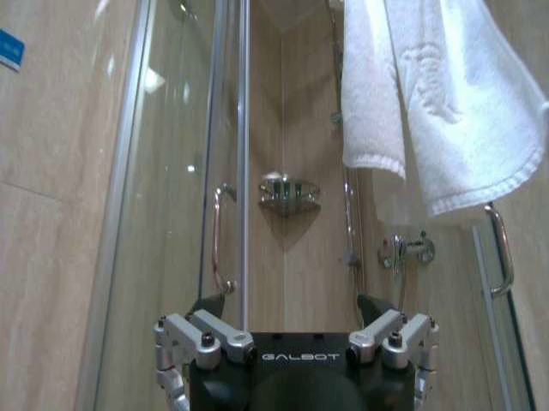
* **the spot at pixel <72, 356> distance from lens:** 61.9 cm
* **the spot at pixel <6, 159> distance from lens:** 58.2 cm
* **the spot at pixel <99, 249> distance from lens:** 69.4 cm
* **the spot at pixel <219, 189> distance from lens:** 50.9 cm
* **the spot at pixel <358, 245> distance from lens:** 114.1 cm
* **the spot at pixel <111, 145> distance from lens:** 75.9 cm
